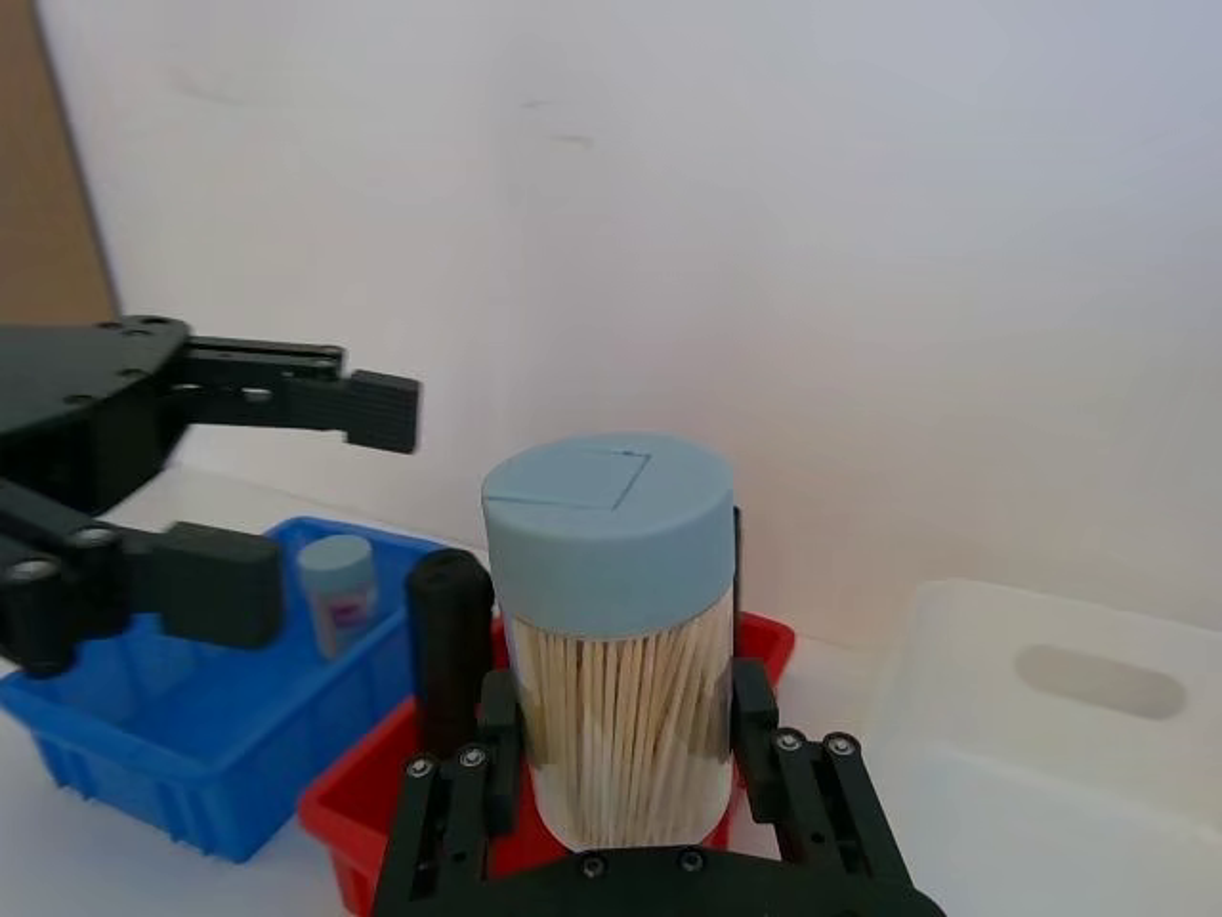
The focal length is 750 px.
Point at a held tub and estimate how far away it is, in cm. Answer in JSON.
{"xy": [611, 650], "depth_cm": 12.5}
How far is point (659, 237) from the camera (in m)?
0.50
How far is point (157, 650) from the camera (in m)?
0.50
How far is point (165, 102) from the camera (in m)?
0.67
